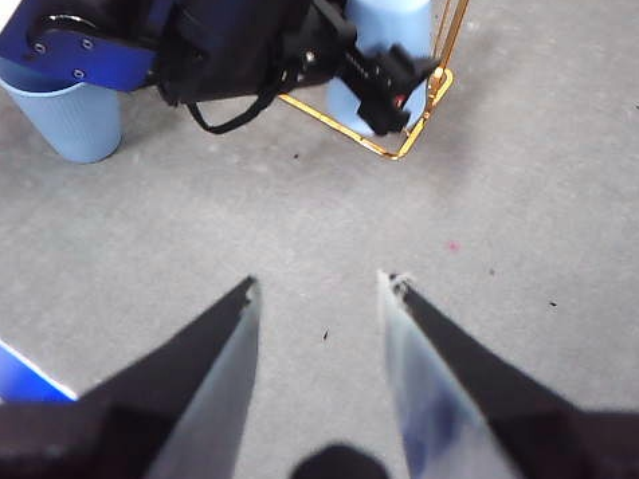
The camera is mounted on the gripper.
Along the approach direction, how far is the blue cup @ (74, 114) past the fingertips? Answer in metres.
0.322m
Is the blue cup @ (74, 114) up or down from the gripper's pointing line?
down
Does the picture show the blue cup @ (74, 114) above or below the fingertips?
above
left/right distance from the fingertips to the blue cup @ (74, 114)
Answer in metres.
left 0.190m
